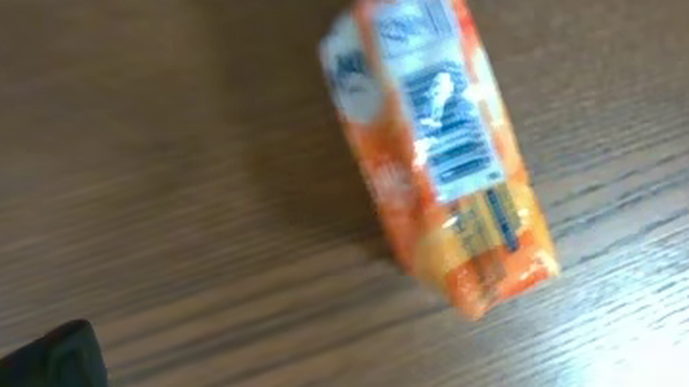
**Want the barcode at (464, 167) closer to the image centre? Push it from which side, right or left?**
right

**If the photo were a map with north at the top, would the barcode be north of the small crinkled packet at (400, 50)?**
no

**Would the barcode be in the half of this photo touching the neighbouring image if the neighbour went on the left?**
no

